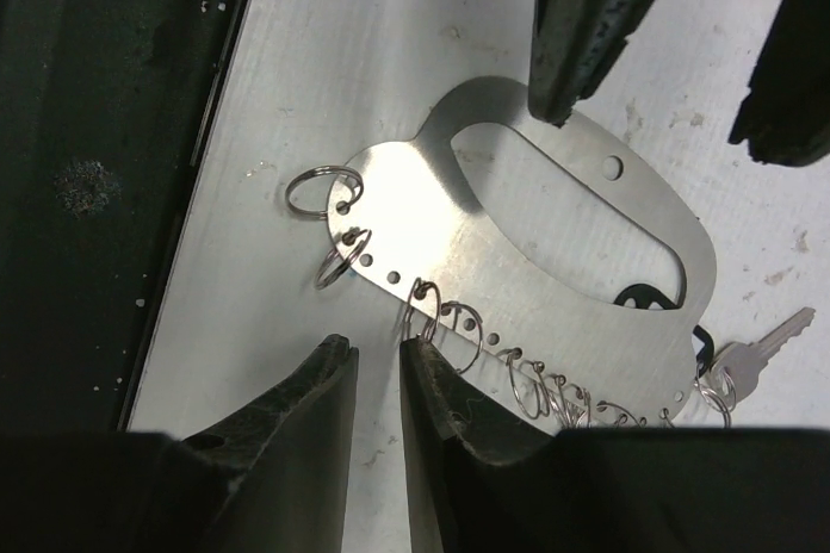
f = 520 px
* **the silver key camera depth:** 199 millimetres.
* **side offset the silver key:** 141 millimetres right.
